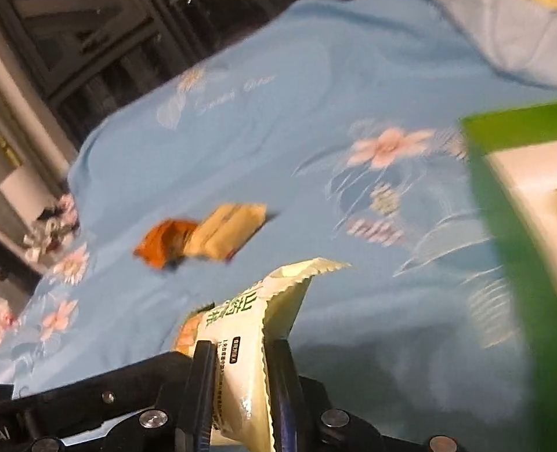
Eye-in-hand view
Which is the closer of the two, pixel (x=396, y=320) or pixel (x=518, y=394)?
Pixel (x=518, y=394) is nearer.
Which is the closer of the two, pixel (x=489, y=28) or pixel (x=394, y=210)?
Pixel (x=394, y=210) is nearer.
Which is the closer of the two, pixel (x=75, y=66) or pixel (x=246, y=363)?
Pixel (x=246, y=363) is nearer.
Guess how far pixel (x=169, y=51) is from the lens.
46.3 inches.
